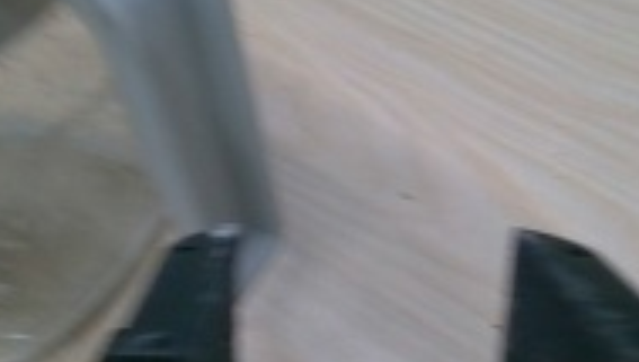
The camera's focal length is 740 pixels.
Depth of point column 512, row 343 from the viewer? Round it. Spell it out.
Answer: nine centimetres
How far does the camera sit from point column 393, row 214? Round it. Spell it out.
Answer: eighteen centimetres
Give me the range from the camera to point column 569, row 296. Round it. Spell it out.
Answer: eight centimetres
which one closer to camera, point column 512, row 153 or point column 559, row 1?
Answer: point column 512, row 153
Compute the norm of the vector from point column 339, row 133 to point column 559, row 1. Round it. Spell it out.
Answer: nine centimetres
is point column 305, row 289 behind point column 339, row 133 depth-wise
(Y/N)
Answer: N
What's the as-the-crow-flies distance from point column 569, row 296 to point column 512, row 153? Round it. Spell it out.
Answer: eleven centimetres
